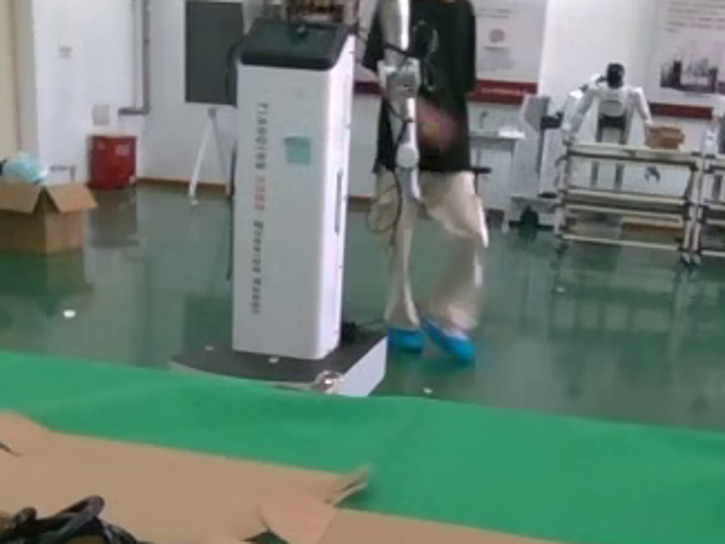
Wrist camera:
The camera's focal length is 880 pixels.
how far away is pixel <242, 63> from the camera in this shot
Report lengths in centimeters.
Approx. 253.3 cm.
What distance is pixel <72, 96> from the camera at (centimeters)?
Approx. 692.6 cm.
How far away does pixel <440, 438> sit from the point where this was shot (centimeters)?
Approx. 72.5 cm.
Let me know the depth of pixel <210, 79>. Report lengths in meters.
Approx. 7.134 m.
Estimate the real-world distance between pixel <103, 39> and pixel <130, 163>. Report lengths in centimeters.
Approx. 94.2 cm.
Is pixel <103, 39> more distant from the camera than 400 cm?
Yes.
